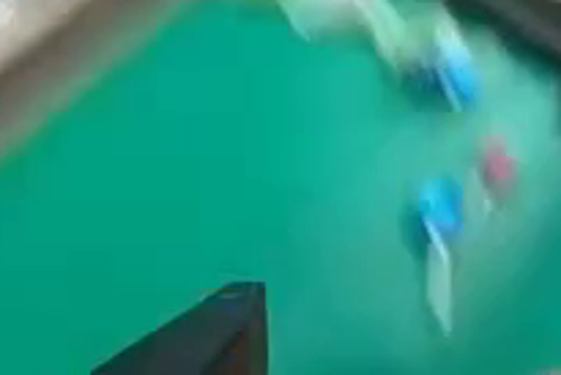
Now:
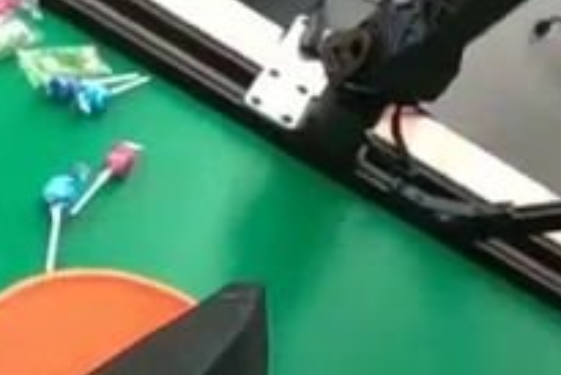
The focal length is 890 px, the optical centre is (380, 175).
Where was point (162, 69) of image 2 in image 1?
[522, 40]
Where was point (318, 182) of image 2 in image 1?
out of view
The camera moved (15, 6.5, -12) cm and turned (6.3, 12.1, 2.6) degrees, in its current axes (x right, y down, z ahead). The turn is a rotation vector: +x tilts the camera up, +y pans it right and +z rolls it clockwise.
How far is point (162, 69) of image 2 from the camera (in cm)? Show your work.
Match in image 1: (522, 40)
Lens distortion: small
With the camera's turn undone = (522, 40) rotated by (-6.3, -12.1, -2.6) degrees = (328, 138)
Parallax in x = 328 − 162 = 166 px
Pixels from centre = 328 − 380 = -52 px
Depth = (focal length × move right − pixels from centre × move ahead) ÷ parallax = (890 × 15 − (-52) × (-12)) ÷ 166 = (13350 − 624) ÷ 166 = 12726 ÷ 166 = 76.7 cm
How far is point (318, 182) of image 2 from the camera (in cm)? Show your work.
Match in image 1: out of view, so can't triangulate
Depth ≈ 76.8 cm
